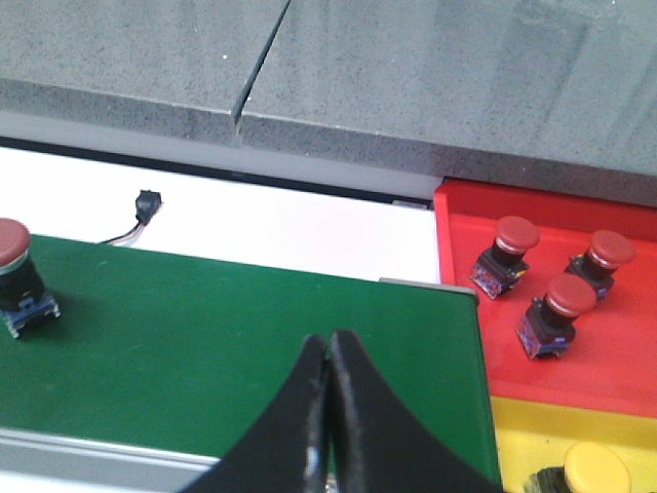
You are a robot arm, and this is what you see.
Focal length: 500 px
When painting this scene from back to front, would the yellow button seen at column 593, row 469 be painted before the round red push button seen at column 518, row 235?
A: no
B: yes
A
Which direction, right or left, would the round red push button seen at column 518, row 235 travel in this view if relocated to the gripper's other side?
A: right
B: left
B
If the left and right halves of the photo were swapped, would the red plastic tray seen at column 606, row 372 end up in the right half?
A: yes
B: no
B
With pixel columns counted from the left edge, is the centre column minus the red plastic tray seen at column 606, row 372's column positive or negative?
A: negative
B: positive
A
